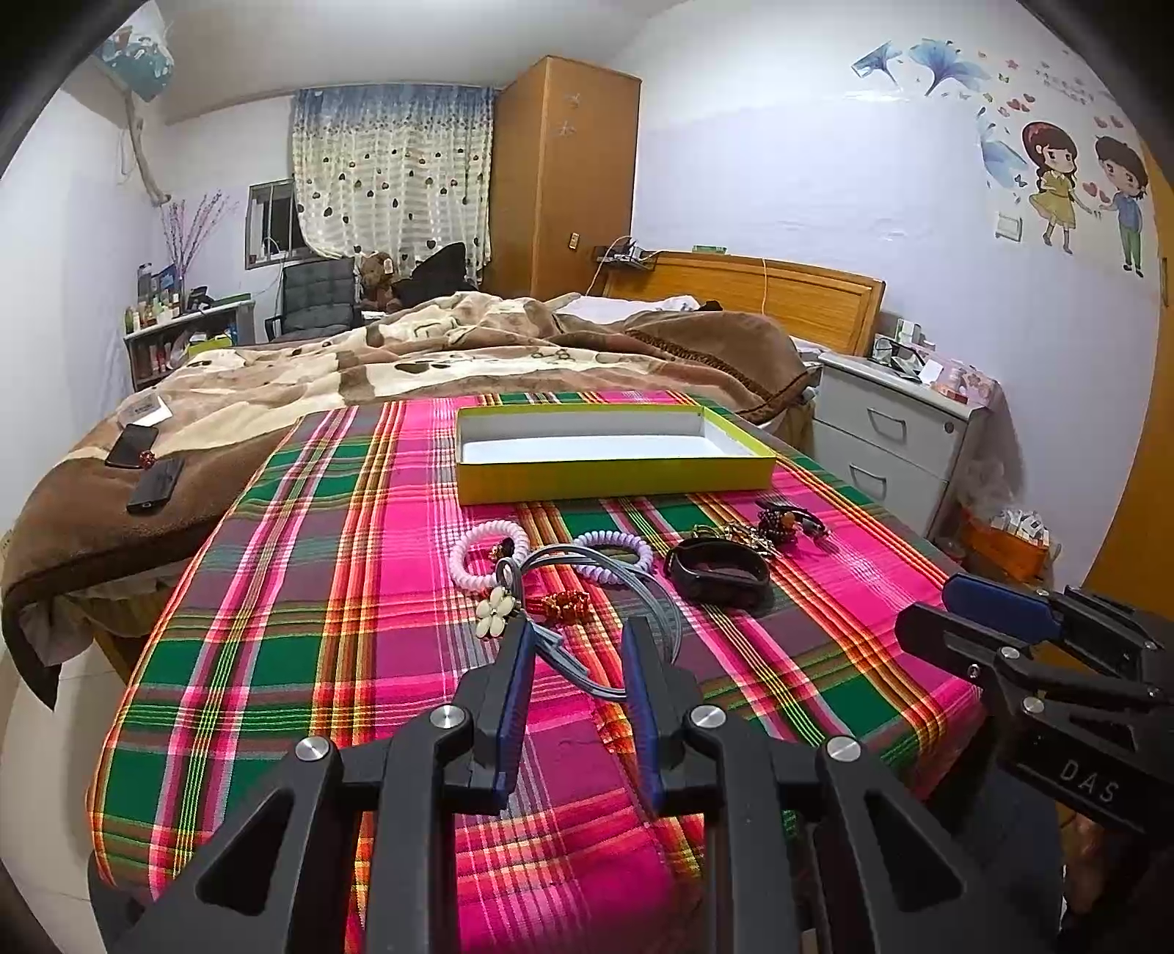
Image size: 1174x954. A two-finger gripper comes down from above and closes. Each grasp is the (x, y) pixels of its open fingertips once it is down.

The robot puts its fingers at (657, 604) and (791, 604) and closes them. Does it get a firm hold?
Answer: No

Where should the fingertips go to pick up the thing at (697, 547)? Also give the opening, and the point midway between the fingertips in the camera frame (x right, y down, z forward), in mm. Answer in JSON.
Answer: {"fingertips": [[649, 570], [781, 581]], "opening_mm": 87, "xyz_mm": [85, 40, 271]}

